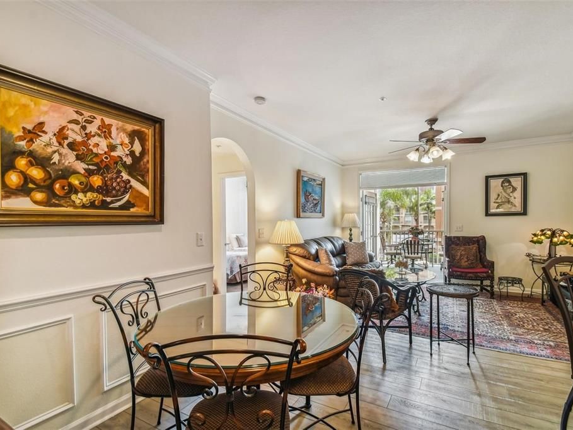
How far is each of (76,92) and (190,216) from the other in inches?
46.3

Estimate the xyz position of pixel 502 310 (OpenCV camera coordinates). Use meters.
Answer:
(3.09, 1.37, 3.95)

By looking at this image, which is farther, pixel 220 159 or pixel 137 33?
pixel 220 159

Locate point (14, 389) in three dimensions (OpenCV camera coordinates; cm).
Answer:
(-144, 93, 157)

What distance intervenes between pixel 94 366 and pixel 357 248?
162 inches

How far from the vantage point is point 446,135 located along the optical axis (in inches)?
131

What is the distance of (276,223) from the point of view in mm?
4216

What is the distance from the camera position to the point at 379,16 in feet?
6.04

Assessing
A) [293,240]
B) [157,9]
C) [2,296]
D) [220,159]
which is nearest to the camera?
[2,296]

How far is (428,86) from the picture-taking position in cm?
279

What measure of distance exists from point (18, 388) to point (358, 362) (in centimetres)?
184

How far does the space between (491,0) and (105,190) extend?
8.94ft

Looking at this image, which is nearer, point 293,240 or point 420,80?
point 420,80

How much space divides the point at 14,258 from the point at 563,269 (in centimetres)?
674

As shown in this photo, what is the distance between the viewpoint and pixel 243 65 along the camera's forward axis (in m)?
2.48

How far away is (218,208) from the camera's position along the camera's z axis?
518cm

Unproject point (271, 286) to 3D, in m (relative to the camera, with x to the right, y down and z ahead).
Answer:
(-0.18, 0.87, 3.46)

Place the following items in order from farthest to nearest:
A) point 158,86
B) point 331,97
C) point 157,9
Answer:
point 331,97 > point 158,86 > point 157,9

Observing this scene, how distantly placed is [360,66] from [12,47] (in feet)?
7.58

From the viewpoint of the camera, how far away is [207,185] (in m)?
2.76

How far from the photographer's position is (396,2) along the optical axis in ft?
5.66

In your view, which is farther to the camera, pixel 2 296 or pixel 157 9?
pixel 157 9

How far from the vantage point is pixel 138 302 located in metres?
2.08
